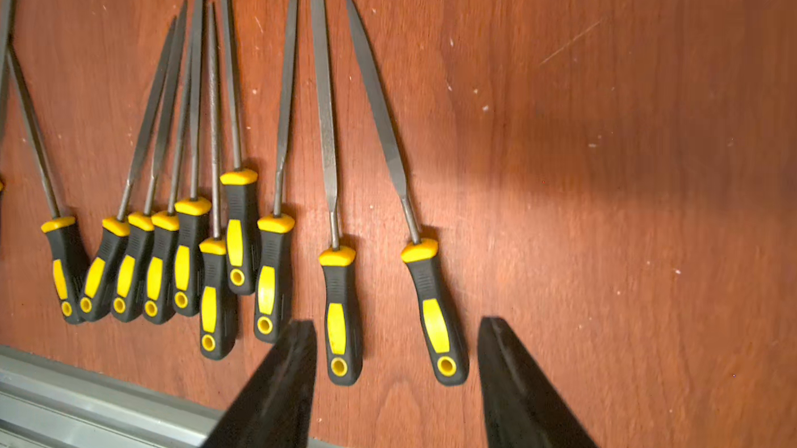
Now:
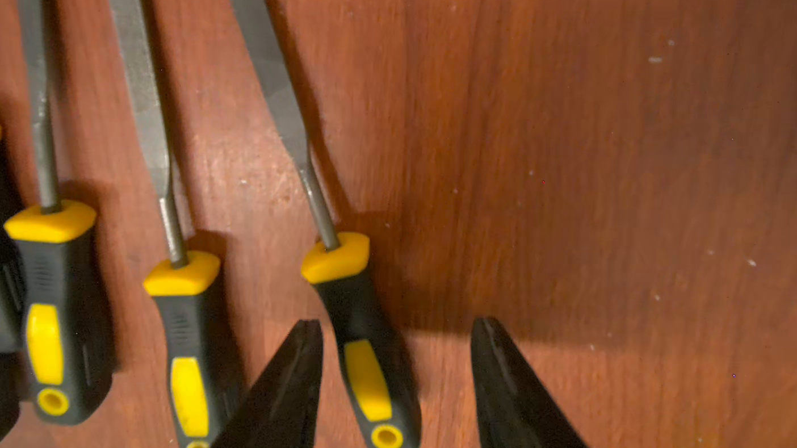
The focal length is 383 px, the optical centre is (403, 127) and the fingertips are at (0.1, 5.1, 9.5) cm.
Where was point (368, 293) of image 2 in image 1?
[436, 270]
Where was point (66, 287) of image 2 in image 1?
[279, 259]
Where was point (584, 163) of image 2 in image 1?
[559, 203]
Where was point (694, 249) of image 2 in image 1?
[637, 260]
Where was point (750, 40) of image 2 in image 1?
[644, 135]
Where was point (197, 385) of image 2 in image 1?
[341, 321]
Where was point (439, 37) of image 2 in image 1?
[474, 133]
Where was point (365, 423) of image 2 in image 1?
[433, 354]
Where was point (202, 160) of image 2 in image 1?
[350, 194]
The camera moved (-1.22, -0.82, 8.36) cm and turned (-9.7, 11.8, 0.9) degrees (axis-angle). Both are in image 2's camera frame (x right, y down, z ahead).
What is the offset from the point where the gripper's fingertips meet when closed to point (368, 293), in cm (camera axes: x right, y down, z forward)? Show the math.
In image 1: (436, 270)
Lens distortion: small
Without the rotation = (436, 270) rotated by (9.7, -11.8, -0.9) degrees = (359, 200)
Shift in y = 200 - 293 = -93 px
Pixels from centre = 200 - 127 = 73 px
Depth = (focal length * move down - pixels from centre * move ahead) / shift = (383 * (-0.82) - 73 * 8.36) / (-93) = (-314.06 - 610.28) / (-93) = -924.34 / (-93) = 9.9 cm
Right of the camera ~ -0.9 cm
Down from the camera ~ 4.0 cm
From the fingertips = (right, down, depth) - fingertips = (-0.9, 4.0, 9.9) - (0.1, 5.1, 9.5) = (-1.0, -1.1, 0.4) cm
Between the fingers? maybe
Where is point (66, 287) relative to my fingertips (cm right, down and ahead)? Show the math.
In image 1: (279, 259)
Lens distortion: small
Without the rotation = (279, 259) rotated by (9.7, -11.8, -0.9) degrees = (194, 201)
Shift in x = 194 - 66 = 128 px
Pixels from centre = 194 - 403 = -209 px
Depth = (focal length * move right - pixels from centre * move ahead) / shift = (383 * (-1.22) - (-209) * 8.36) / 128 = (-467.26 - (-1747.24)) / 128 = 1279.98 / 128 = 10.0 cm
Right of the camera ~ -8.8 cm
Down from the camera ~ 3.9 cm
From the fingertips = (right, down, depth) - fingertips = (-8.8, 3.9, 10.0) - (0.1, 5.1, 9.5) = (-8.9, -1.2, 0.5) cm
Between the fingers? no
